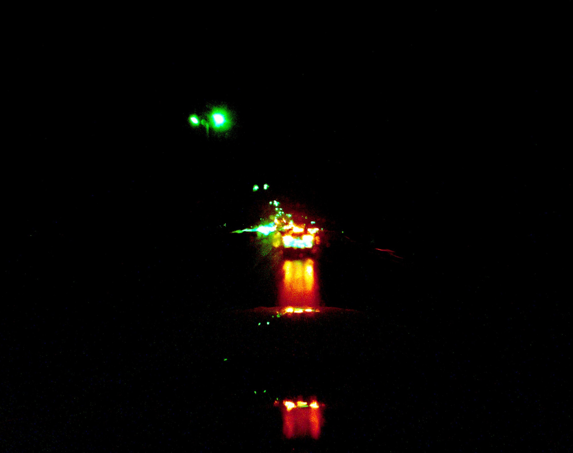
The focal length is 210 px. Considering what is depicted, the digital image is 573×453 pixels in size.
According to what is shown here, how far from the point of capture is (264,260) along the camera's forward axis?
9681mm

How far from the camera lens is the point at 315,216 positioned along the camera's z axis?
242ft

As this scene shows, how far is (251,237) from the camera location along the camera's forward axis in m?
30.6

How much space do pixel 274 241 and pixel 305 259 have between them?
217 ft

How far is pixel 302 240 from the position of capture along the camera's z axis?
456 inches

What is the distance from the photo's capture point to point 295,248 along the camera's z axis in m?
11.6

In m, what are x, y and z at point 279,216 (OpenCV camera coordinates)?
(-3.96, -2.95, 77.38)

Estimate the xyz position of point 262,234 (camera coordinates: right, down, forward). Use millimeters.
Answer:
(-5345, 1705, 40616)

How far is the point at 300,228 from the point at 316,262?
3.24m

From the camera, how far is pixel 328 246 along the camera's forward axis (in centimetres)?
1622

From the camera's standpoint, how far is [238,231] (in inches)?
1032

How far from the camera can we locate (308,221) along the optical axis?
243 feet

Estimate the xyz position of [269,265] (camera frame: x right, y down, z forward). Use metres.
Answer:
(-0.81, 1.57, 8.47)

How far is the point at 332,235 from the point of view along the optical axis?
3095 cm
